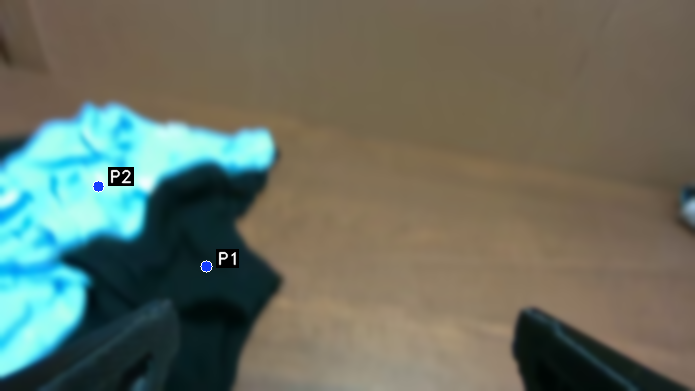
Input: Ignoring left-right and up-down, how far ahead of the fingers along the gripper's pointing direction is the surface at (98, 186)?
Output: 0.206 m
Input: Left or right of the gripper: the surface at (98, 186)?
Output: Left
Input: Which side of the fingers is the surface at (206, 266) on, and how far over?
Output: 0.112 m left
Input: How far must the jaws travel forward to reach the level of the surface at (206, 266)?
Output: 0.155 m
